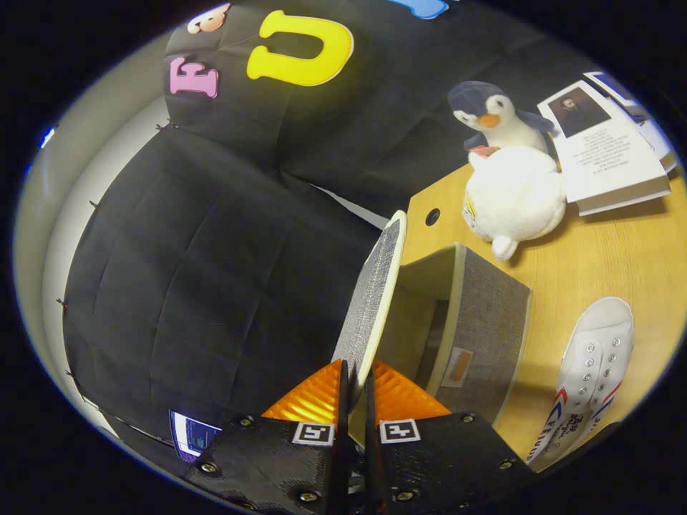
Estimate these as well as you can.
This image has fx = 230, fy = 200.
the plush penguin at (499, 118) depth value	223 millimeters
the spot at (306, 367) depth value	882 millimeters
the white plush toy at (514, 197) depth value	235 millimeters
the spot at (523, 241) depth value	294 millimeters
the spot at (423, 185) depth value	765 millimeters
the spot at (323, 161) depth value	872 millimeters
